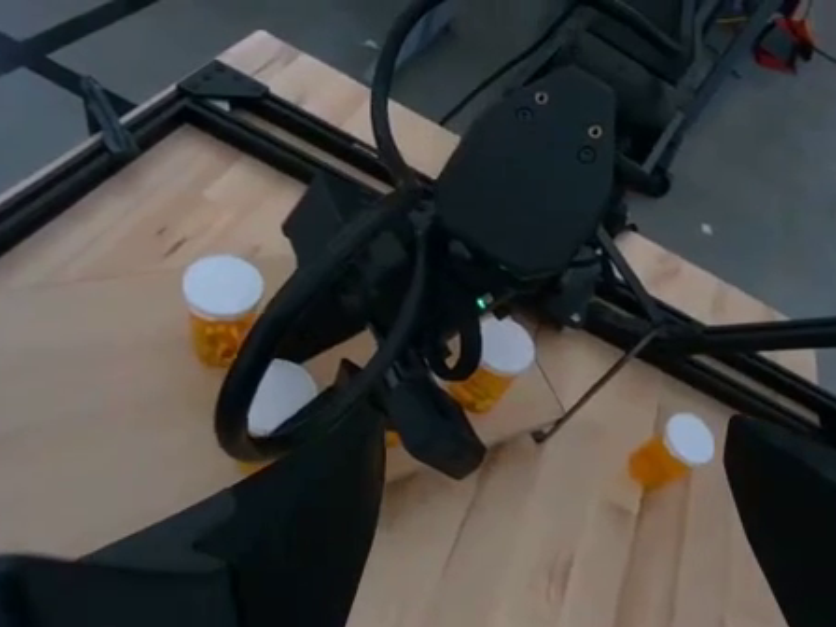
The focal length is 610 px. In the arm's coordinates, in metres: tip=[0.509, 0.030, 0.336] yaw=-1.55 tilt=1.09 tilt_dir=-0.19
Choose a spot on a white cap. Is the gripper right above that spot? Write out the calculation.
White cap: at (221, 278)
Spot straight below the gripper: below the picture
Error right in the picture ≈ -0.115 m
Error up in the picture ≈ 0.206 m
Picture right, in the arm's axes = (cos(yaw), sin(yaw)) = (cos(-1.55), sin(-1.55)) = (0.021, -1.000)
Picture up, in the arm's axes = (-sin(yaw), cos(yaw)) = (1.000, 0.021)
Move = error right * picture right + error up * picture up = -0.115 * (0.021, -1.000) + 0.206 * (1.000, 0.021) = (0.204, 0.119) m
New position = tip + move = (0.509, 0.030) + (0.204, 0.119) = (0.713, 0.149) m
Length of the move = sqrt(0.204^2 + 0.119^2) = 0.236 m
Lined up (within 0.02 m)? 0.236 >= 0.02, so no
